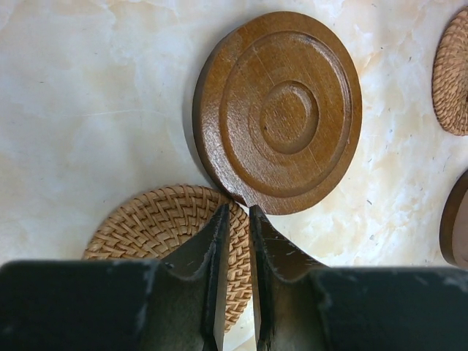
**Is the tool tip left of the tan woven coaster @ <450, 63>? Return a boolean.**
true

**From the wrist camera view, how far is the dark wooden coaster @ <454, 222> from the fingertips?**
It measures 22.9 cm.

**From the camera, how far is the tan woven coaster @ <450, 63>?**
Roughly 22.5 cm.

